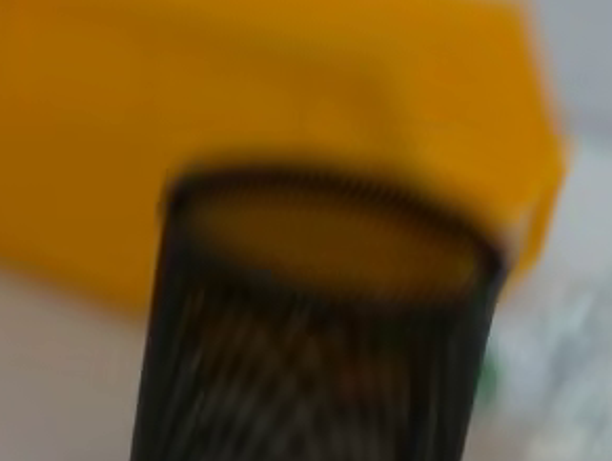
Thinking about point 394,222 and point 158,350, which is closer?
point 158,350

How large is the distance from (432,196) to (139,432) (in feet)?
0.303

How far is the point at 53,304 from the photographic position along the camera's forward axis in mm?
465

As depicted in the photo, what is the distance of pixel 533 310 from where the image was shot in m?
0.534

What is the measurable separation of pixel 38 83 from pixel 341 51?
0.121m

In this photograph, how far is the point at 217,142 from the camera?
1.382 feet

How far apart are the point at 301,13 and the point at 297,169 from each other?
21.1 centimetres

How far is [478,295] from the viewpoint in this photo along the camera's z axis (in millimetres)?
274

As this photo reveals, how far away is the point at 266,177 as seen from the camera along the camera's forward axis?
32.5 centimetres

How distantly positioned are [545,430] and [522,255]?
0.079 m

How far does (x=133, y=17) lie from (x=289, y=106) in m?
0.062

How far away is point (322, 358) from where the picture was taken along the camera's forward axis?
26.6 centimetres

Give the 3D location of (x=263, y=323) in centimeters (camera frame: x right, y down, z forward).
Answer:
(-0.9, 1.9, 26.4)

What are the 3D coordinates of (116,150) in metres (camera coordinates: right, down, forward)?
(-0.066, -0.028, 0.441)

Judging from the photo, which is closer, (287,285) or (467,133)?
(287,285)

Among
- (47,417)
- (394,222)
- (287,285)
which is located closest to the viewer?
(287,285)

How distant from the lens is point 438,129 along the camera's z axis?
51.7 centimetres

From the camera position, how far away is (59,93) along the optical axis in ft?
1.459

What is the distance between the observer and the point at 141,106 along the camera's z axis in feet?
1.411

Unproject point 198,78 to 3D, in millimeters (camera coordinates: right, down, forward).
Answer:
(-35, -50, 417)

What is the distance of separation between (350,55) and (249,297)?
0.143m

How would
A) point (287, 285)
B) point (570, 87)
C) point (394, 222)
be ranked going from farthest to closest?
point (570, 87) > point (394, 222) > point (287, 285)

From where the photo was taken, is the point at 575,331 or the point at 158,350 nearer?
the point at 158,350
